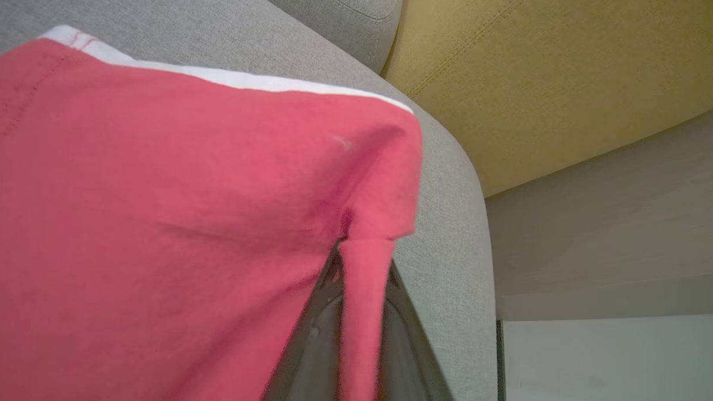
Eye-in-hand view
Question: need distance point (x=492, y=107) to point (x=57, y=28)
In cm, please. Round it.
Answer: It comes to 39 cm.

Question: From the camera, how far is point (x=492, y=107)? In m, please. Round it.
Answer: About 0.36 m from the camera.

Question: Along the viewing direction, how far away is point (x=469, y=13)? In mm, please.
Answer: Maybe 324 mm.

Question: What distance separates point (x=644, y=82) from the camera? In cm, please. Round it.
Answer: Approximately 30 cm.

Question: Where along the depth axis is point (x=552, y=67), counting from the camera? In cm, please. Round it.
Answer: Estimated at 31 cm.

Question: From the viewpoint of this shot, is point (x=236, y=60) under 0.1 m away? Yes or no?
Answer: no

